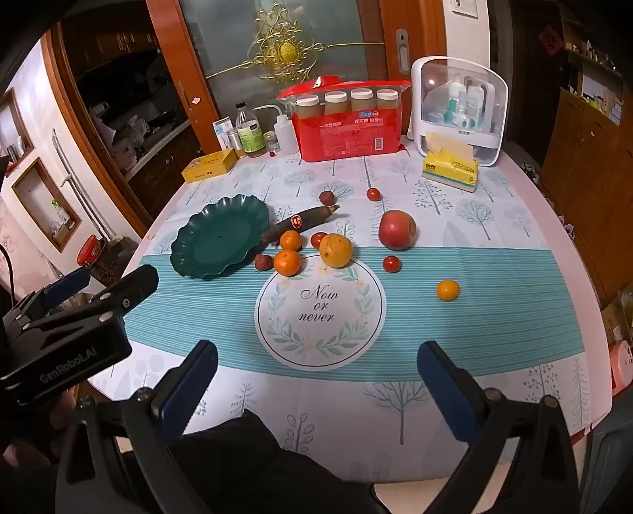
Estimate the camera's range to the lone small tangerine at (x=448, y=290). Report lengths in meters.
about 0.316 m
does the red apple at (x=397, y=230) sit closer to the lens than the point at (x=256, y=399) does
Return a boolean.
false
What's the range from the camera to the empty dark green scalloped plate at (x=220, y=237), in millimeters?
about 497 mm
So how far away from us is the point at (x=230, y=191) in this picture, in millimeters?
about 619 mm
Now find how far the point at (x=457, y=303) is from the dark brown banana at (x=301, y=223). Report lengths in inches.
about 12.1 in
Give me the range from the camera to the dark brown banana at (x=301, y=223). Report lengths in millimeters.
about 447 mm
